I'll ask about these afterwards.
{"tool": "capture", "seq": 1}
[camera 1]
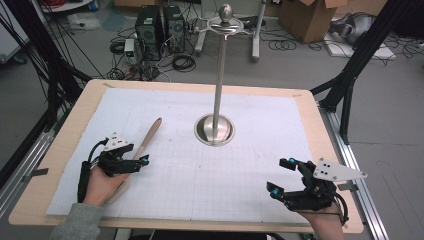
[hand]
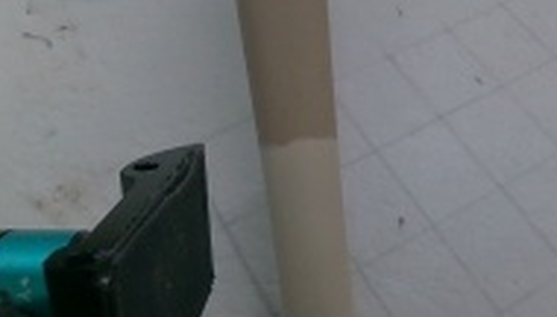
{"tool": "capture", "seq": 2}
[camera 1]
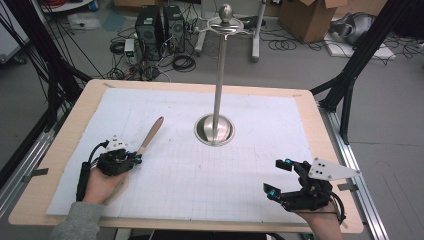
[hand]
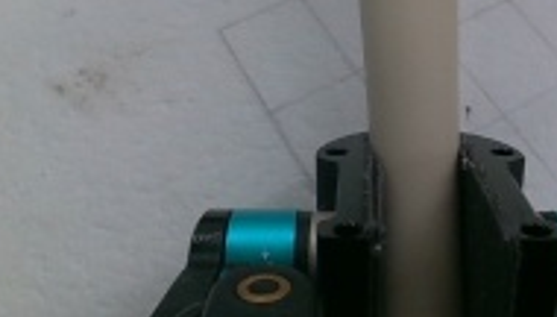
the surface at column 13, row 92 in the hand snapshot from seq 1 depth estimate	169 mm.
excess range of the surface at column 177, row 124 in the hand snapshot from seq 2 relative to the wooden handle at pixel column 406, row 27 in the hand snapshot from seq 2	41 mm.
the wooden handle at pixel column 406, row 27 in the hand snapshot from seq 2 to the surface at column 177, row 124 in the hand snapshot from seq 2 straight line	56 mm.
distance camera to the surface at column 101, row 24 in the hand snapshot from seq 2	140 mm.
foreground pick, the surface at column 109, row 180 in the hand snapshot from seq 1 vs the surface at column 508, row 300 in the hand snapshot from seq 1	The surface at column 508, row 300 in the hand snapshot from seq 1.
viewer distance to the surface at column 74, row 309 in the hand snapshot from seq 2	110 mm.
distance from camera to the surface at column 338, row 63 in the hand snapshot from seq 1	168 mm.
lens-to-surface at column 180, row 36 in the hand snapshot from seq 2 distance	137 mm.
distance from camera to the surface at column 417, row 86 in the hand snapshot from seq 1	163 mm.
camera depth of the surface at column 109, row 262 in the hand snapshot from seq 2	114 mm.
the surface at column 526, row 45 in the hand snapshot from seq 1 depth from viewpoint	168 mm.
